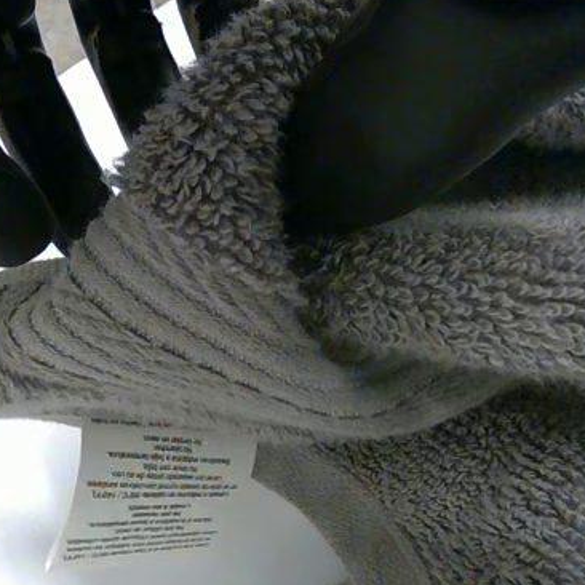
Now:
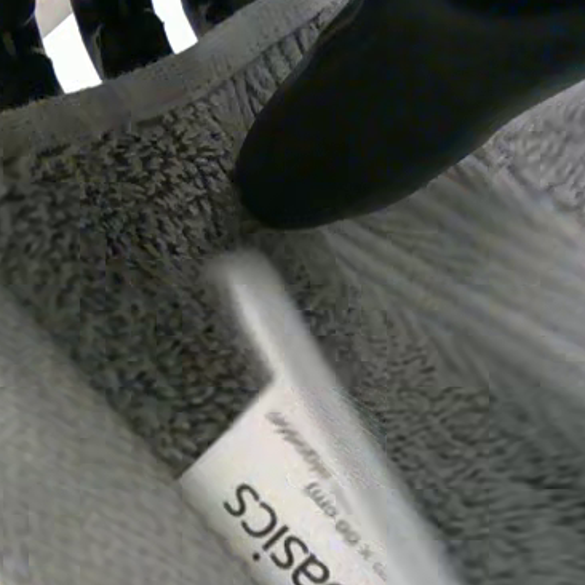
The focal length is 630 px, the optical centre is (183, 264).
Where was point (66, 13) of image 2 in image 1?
hidden
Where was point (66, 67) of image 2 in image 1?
hidden
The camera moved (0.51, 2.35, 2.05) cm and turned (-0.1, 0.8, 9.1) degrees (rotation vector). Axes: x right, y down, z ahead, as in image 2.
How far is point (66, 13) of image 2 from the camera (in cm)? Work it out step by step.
Same point in image 1: hidden, so can't triangulate
Depth by eye ≈ 63.3 cm
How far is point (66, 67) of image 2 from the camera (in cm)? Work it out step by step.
Same point in image 1: hidden, so can't triangulate
Depth by eye ≈ 51.9 cm
